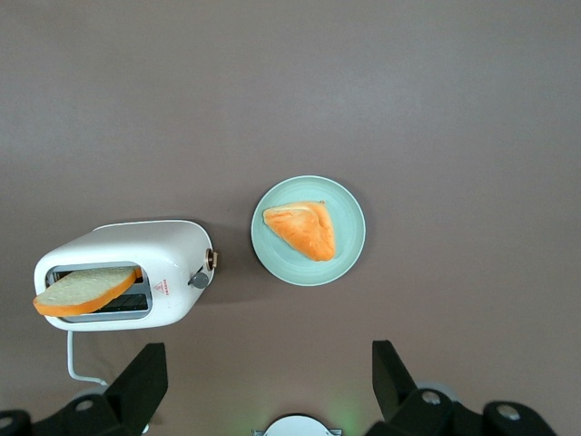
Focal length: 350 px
Is this statement false or true: the orange pastry @ column 304, row 230 is not to the left of the small grey button @ column 198, row 280? Answer: True
Between the claim that the orange pastry @ column 304, row 230 is further left than the cream-white toaster @ column 136, row 250 and the claim that the cream-white toaster @ column 136, row 250 is further left than the orange pastry @ column 304, row 230, which is correct, the first claim or the second claim? Answer: The second claim
Would the cream-white toaster @ column 136, row 250 be cut away before the middle if you cropped the photo bit by bit from its right side? Answer: No
